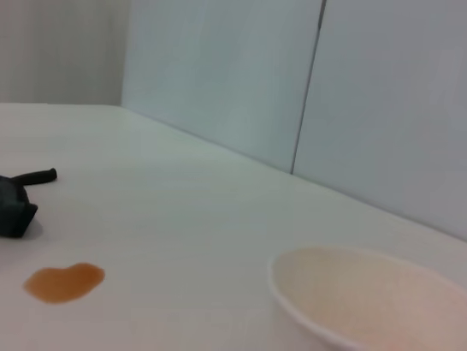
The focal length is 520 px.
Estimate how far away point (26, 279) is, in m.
0.322
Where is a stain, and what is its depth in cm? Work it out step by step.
Position in the image: (55, 286)
Edges: (25, 289), (104, 278)
Span in the image = √((104 - 25)² + (289 - 278)²) = 80 px
Physical span ≈ 4.7 cm
Depth = focal length · physical span / span in the image = 520 · 4.7 / 80 = 30.6 cm
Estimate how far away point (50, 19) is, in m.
1.176
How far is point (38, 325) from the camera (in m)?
0.278
